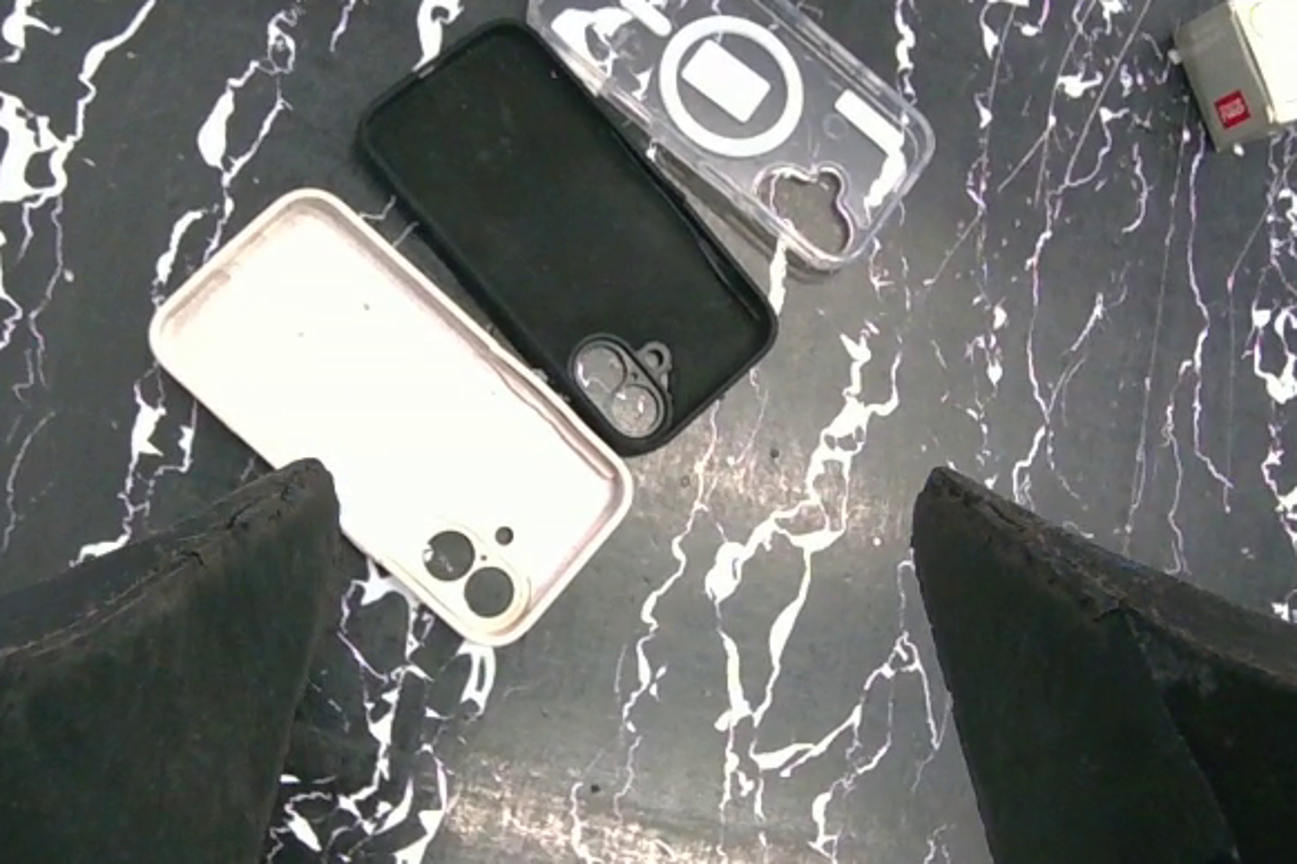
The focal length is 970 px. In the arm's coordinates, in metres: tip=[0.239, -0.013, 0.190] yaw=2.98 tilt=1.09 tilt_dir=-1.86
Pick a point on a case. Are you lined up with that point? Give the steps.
Case: pixel (686, 41)
Where the gripper would land if lowered straight down: (507, 528)
Gap right in the image ≈ 0.061 m
Gap up in the image ≈ 0.179 m
Image right, in the arm's axes = (cos(yaw), sin(yaw)) = (cos(2.98), sin(2.98)) = (-0.987, 0.161)
Image up, in the arm's axes = (-sin(yaw), cos(yaw)) = (-0.161, -0.987)
Move = gap right * image right + gap up * image up = 0.061 * (-0.987, 0.161) + 0.179 * (-0.161, -0.987) = (-0.089, -0.167) m
Target = tip + move = (0.239, -0.013) + (-0.089, -0.167) = (0.150, -0.180) m
Length of the move = sqrt((-0.089)^2 + (-0.167)^2) = 0.189 m
Lined up (within 0.02 m)? 0.189 >= 0.02, so no
